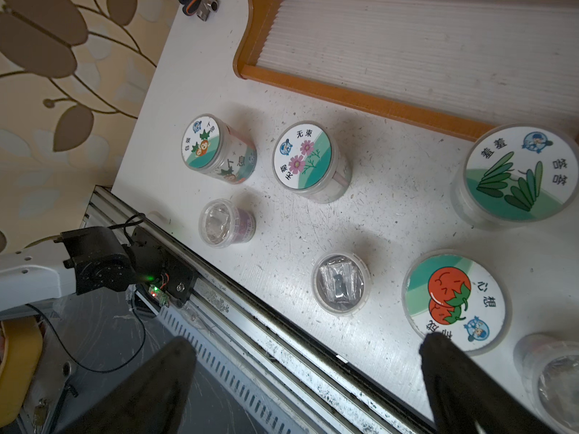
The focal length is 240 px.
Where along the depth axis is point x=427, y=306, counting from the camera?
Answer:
about 21.3 cm
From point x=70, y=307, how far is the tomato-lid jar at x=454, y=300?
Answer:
about 82.0 cm
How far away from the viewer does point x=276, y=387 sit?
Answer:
about 36.2 cm
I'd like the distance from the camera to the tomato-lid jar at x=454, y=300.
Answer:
about 20.4 cm
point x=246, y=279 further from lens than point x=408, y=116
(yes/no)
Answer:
yes
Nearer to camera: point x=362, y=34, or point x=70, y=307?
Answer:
point x=362, y=34
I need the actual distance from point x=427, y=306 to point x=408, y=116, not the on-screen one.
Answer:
about 22.2 cm
